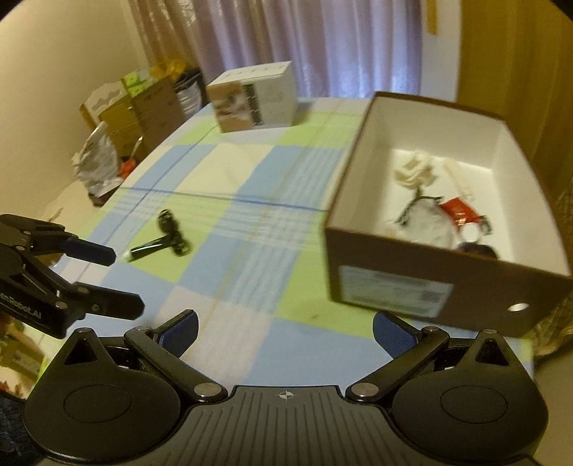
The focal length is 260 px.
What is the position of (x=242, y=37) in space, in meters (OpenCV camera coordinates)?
(-0.251, -1.218, 1.185)

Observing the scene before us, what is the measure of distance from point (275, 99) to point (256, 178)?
212 mm

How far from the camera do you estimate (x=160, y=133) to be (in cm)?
122.9

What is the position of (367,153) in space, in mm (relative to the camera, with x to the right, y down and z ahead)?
(121, -141, 369)

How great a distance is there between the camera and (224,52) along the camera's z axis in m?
1.309

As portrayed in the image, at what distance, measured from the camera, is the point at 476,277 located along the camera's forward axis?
0.575 ft

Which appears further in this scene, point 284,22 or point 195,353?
point 284,22

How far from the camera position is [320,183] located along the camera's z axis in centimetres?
42.9

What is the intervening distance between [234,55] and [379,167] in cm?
143.8

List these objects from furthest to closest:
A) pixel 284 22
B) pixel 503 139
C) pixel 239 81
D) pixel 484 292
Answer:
pixel 284 22 > pixel 239 81 > pixel 503 139 > pixel 484 292

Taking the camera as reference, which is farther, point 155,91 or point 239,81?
point 155,91

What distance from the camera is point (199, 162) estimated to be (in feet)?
1.779

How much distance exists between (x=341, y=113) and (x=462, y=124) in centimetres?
31.2

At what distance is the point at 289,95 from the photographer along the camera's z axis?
0.545 meters

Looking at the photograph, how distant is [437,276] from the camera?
193 mm

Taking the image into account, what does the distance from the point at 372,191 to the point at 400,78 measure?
1.274m

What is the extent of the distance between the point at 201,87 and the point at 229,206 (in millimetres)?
1526

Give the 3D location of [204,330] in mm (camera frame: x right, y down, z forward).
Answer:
(-95, 96, 292)

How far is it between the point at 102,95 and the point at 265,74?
4.360ft

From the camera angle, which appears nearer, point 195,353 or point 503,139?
point 195,353

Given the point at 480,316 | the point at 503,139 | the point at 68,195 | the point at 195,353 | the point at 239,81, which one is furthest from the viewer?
the point at 68,195

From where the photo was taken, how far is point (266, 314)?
0.295 m

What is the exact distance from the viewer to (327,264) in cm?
24.1
